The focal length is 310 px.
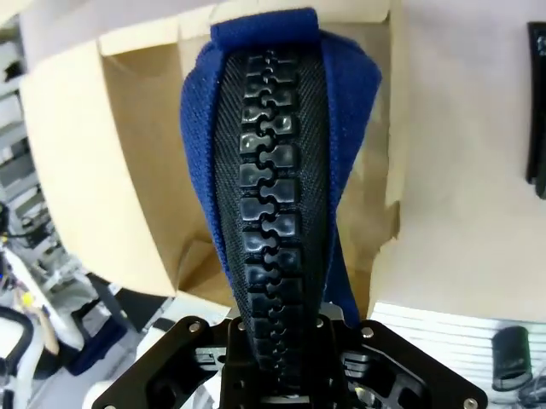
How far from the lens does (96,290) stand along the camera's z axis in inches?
73.78

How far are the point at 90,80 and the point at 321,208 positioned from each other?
0.646ft

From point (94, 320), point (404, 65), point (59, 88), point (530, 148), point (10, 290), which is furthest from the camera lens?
point (94, 320)

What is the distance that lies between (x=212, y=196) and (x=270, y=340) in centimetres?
4.2

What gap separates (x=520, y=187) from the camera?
18.4cm

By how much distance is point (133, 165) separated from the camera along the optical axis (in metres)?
0.216

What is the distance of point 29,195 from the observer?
65.10 inches

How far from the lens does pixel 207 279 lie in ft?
0.980

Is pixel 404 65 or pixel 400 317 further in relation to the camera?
pixel 400 317

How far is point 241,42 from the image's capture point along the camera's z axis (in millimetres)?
69

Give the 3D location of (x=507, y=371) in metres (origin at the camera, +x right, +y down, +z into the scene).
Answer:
(0.399, 0.274, 0.369)

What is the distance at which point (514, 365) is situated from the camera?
36.1cm

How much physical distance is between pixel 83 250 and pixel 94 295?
2413mm

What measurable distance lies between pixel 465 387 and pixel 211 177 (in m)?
0.094

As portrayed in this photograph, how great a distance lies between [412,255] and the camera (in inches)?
10.20

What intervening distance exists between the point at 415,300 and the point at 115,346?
335.6 centimetres

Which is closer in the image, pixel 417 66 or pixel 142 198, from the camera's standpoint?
pixel 417 66

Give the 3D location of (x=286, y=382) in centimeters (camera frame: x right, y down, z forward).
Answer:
(0.4, 5.1, 8.4)

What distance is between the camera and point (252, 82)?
0.214ft

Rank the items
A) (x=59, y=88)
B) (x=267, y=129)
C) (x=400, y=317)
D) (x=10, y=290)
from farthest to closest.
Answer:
1. (x=10, y=290)
2. (x=400, y=317)
3. (x=59, y=88)
4. (x=267, y=129)

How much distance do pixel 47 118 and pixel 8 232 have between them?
6.253 feet

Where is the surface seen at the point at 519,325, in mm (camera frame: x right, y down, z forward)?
(446, 205, 409)

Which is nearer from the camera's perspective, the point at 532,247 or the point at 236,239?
the point at 236,239
